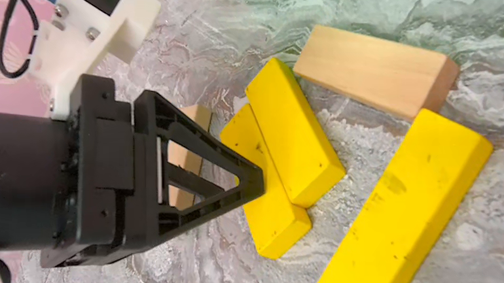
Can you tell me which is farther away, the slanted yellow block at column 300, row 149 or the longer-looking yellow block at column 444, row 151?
the slanted yellow block
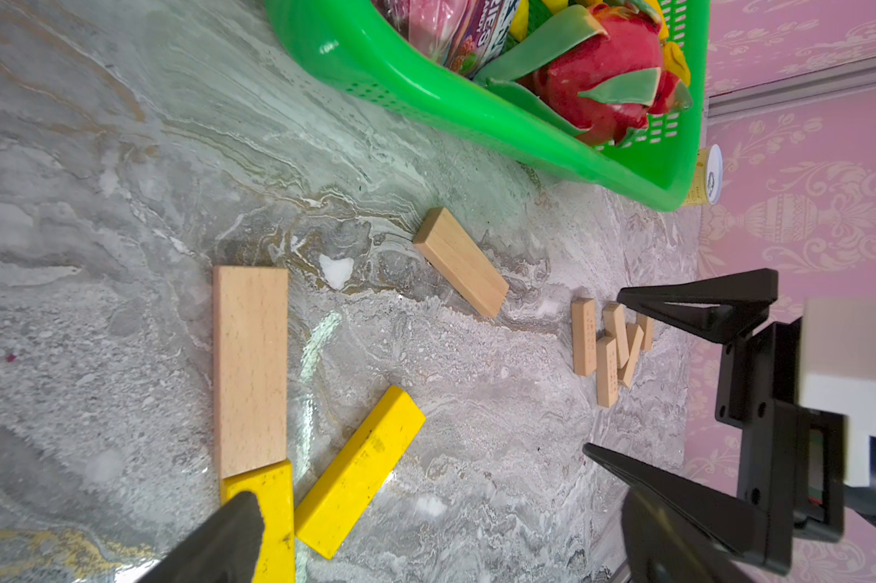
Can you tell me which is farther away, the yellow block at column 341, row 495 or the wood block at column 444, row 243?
the wood block
